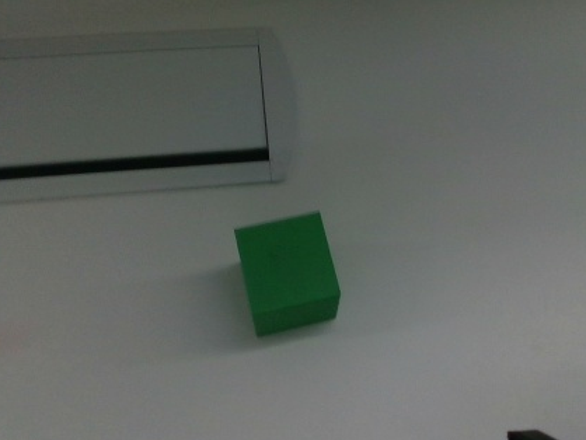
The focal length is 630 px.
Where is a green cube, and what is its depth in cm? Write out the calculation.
Location: (282, 247)
Edges: (278, 220), (300, 325)
Size in pixels = sqrt((300 - 278)^2 + (325 - 220)^2) = 107 px
Physical size ≈ 5.6 cm
Distance = focal length * physical size / size in pixels = 630 * 5.6 / 107 = 33.0 cm
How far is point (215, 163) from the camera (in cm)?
40.9
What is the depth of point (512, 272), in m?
0.376
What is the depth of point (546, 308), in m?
0.363
